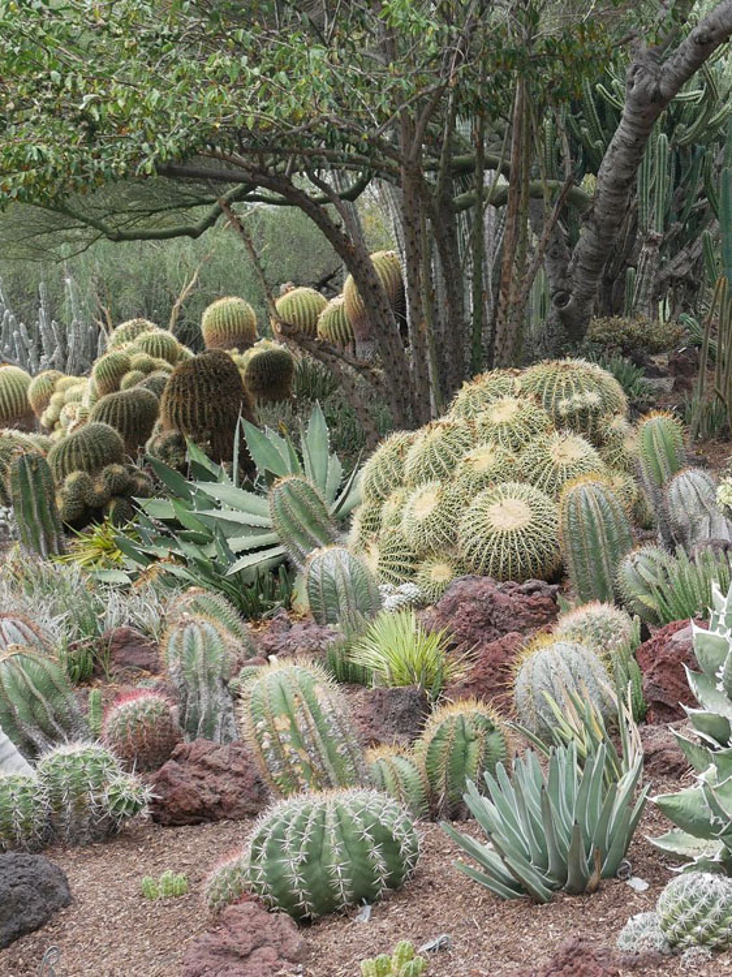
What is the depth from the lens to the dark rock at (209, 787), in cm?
439.8
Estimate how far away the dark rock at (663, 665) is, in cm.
444.9
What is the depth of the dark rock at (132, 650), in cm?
661.3
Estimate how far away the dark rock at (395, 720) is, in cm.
497.7
